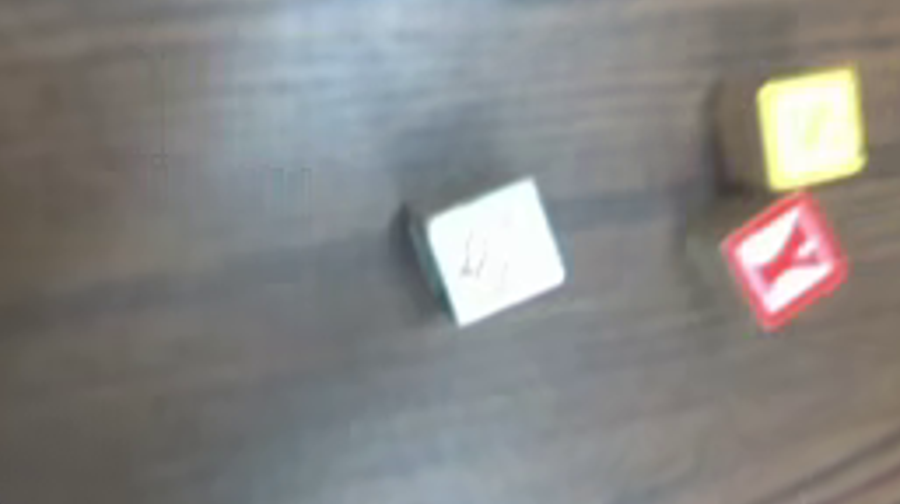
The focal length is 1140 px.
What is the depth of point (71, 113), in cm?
28.8
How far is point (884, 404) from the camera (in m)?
0.367
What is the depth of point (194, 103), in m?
0.297
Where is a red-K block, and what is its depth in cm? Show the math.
Location: (779, 250)
Edge pixels: (738, 289), (831, 232)
Span in the image = sqrt((831 - 738)**2 + (289 - 232)**2) = 109 px
True span ~ 3.1 cm
Distance = focal length * true span / span in the image = 1140 * 3.1 / 109 = 32.4 cm
